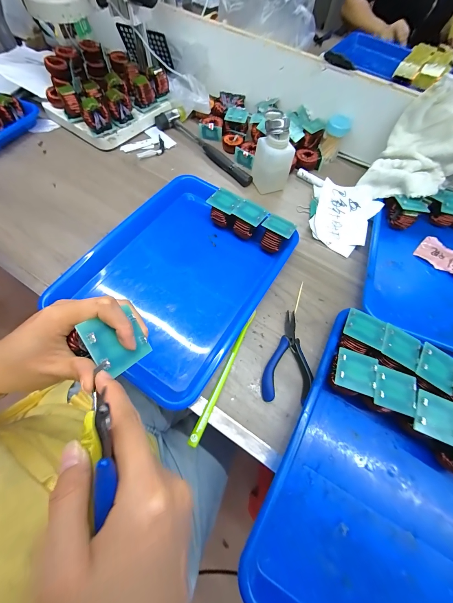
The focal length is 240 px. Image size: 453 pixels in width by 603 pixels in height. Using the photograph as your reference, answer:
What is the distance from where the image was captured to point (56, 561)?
94 mm

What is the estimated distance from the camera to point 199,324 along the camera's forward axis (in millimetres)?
335

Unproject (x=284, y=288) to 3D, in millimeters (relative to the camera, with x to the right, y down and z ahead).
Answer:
(92, -21, 374)

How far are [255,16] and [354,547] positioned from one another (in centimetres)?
92.2

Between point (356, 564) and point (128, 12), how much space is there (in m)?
0.901

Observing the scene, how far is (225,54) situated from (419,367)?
70.0cm

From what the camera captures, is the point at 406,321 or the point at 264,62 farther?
the point at 264,62

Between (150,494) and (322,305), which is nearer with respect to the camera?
(150,494)

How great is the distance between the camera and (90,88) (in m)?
0.464

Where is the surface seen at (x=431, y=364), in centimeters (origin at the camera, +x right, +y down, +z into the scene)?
(24.4, 7.6, 28.1)

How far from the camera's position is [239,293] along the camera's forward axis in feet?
1.162

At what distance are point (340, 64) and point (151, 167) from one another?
15.85 inches

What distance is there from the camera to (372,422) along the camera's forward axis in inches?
11.54

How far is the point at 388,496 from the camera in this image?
0.861 ft

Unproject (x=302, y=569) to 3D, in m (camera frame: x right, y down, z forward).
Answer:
(0.074, 0.264, 0.232)

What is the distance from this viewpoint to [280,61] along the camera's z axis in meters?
0.475

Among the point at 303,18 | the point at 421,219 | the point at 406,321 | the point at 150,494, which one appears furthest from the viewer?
the point at 303,18

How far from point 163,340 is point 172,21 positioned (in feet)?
2.338

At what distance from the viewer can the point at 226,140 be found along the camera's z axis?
0.506m

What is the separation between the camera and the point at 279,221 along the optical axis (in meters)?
0.377

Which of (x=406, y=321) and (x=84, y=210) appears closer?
(x=406, y=321)

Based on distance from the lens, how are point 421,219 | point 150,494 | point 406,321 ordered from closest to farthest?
point 150,494 → point 406,321 → point 421,219

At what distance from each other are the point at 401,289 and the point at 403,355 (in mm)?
147
